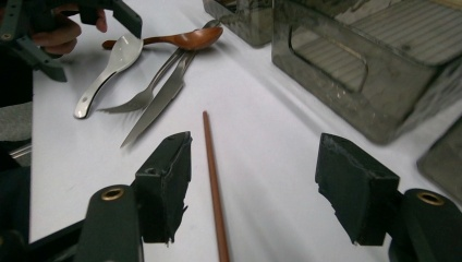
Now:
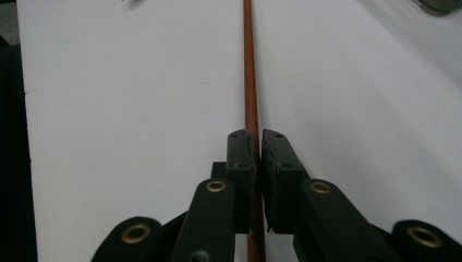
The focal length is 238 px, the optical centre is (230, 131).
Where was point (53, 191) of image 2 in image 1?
out of view
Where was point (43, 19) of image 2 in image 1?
[53, 165]
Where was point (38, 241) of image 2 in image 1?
out of view
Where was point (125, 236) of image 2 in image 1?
on the gripper
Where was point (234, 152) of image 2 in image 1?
on the gripper
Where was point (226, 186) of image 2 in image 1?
on the gripper
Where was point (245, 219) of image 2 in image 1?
on the gripper
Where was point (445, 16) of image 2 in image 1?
[386, 148]
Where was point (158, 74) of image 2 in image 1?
hidden
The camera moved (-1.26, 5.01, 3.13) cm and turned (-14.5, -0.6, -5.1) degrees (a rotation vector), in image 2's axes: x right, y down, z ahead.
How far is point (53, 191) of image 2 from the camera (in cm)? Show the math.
In image 1: out of view, so can't triangulate
Depth by eye ≈ 12.3 cm
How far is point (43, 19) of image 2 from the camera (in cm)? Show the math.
In image 1: (53, 165)
Lens distortion: small
Without the rotation = (53, 165) rotated by (14.5, 0.6, 5.1) degrees = (56, 89)
Parallax in y = 89 − 19 = 70 px
Pixels from centre = 89 − 131 = -42 px
Depth = (focal length × move down − pixels from centre × move ahead) / parallax = (238 × 5.01 − (-42) × 3.13) / 70 = (1192.38 − (-131.46)) / 70 = 1323.84 / 70 = 18.9 cm
